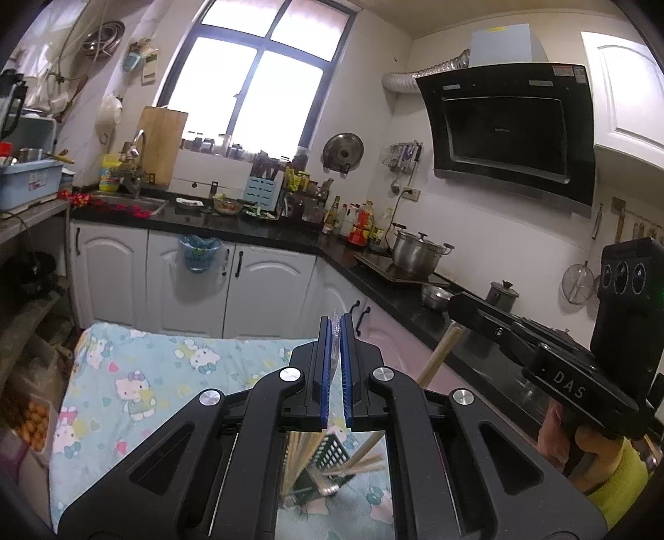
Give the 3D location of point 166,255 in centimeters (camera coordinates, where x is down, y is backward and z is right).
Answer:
(-4.0, -93.8, -71.2)

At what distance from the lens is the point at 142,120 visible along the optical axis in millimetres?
1009

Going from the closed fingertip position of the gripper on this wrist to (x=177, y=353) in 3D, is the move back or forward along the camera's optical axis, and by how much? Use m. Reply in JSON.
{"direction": "forward", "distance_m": 0.378}

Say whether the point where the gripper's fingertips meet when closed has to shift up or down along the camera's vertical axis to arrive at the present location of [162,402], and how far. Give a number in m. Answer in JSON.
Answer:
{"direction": "down", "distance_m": 0.232}

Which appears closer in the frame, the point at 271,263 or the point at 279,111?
the point at 271,263

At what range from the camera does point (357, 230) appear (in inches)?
58.73

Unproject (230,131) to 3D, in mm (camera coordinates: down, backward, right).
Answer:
(-876, -1419, -661)

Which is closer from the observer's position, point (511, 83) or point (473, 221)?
point (511, 83)

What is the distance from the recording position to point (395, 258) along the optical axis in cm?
111.3

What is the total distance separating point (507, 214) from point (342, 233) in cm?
101.2

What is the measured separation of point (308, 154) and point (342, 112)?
41.9cm

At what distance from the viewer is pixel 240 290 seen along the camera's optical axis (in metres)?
1.16

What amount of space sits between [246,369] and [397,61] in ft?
7.61

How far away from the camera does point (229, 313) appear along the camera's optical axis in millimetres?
1179

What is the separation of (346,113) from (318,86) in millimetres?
307

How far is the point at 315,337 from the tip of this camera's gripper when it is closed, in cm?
115.7

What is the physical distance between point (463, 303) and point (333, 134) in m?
1.76

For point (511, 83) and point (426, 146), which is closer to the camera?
point (511, 83)

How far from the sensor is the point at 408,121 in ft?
5.22

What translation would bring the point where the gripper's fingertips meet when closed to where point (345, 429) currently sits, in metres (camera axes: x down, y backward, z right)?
(0.314, -0.332, 0.030)

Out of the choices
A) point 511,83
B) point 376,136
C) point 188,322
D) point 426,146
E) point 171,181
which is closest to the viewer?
point 511,83

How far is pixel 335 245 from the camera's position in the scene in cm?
138.3

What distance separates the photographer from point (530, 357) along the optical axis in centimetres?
8.9

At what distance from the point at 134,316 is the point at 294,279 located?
0.84m

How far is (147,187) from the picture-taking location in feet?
3.88

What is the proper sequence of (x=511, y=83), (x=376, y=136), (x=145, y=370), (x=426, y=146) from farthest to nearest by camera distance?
(x=376, y=136) > (x=426, y=146) > (x=511, y=83) > (x=145, y=370)

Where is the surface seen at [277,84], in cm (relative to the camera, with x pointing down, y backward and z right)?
(-125.4, -142.6, -37.8)
